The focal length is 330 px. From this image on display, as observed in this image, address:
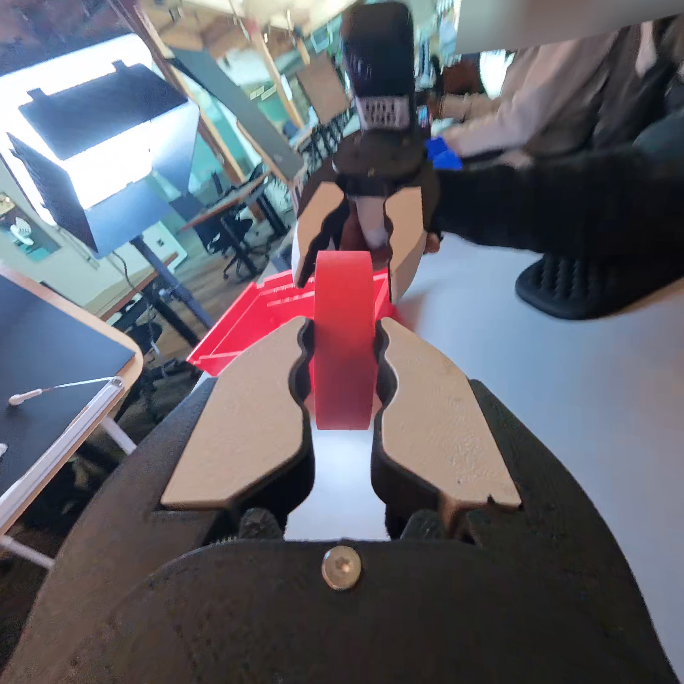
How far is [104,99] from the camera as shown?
0.384 m

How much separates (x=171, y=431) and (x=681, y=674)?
281 mm

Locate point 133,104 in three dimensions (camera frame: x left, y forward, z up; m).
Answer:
(0.251, 0.398, 0.287)

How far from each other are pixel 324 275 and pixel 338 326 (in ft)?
0.072

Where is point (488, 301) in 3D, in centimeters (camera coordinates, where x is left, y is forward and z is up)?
(-20.3, 45.1, 5.7)

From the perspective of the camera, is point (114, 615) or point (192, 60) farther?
point (192, 60)

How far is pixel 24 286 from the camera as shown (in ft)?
1.357

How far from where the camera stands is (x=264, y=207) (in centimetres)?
403.5

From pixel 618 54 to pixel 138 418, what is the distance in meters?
2.823

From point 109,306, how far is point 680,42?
7.220 feet

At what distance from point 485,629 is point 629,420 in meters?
0.311

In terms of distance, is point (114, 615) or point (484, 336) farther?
point (484, 336)

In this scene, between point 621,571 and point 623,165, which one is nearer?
point 621,571

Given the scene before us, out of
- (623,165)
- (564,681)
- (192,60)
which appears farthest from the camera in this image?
(192,60)

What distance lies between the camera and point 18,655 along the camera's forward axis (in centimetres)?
4.4

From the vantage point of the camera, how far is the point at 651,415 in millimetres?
261

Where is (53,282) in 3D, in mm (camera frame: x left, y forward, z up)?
(3695, 4214, 771)

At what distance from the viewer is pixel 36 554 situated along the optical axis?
0.354 metres

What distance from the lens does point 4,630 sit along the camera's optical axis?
1.398 metres

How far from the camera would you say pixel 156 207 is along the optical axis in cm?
65.6

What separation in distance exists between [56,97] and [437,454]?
531 millimetres

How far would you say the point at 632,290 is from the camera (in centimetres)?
33.9

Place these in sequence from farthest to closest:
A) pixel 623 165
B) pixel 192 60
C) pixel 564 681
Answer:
pixel 192 60 > pixel 623 165 > pixel 564 681
